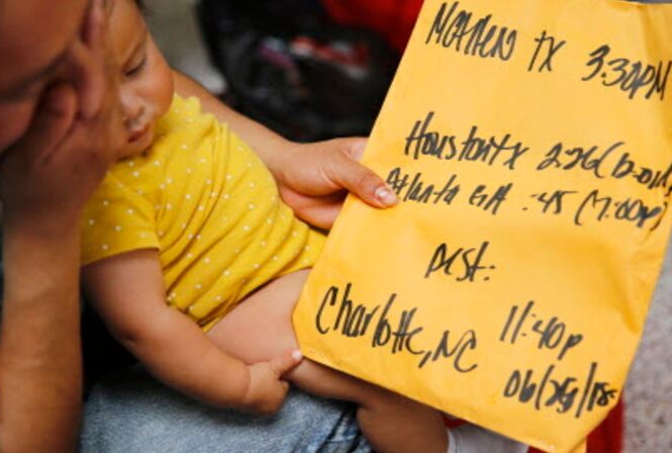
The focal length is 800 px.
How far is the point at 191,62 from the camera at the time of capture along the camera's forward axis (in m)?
1.68

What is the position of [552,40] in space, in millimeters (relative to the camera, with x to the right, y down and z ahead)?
(181, -155, 670)

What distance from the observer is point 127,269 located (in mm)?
655

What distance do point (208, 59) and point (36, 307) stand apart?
1.17 meters

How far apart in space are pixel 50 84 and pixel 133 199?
18 cm

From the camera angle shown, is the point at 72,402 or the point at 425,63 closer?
the point at 72,402

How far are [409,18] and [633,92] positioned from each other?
28.5 inches

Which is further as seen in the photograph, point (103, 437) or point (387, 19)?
point (387, 19)

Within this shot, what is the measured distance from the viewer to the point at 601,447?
1002 mm

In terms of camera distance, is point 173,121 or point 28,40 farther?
point 173,121

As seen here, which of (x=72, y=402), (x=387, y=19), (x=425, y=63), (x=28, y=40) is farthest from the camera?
(x=387, y=19)

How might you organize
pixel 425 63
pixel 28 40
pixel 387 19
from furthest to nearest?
pixel 387 19 > pixel 425 63 > pixel 28 40

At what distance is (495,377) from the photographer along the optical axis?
62 cm

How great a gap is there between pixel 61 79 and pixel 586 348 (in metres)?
0.42

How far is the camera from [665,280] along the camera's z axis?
116 cm

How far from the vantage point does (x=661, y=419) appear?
1.04m

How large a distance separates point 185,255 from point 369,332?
19cm

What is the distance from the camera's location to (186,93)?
88cm

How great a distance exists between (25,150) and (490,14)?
1.30 feet

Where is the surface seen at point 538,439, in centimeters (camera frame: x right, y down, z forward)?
(15, 16, 61)

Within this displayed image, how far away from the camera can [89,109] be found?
54cm

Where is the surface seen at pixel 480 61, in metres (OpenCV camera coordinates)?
(0.12, -0.14, 0.69)

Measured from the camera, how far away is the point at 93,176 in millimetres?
565
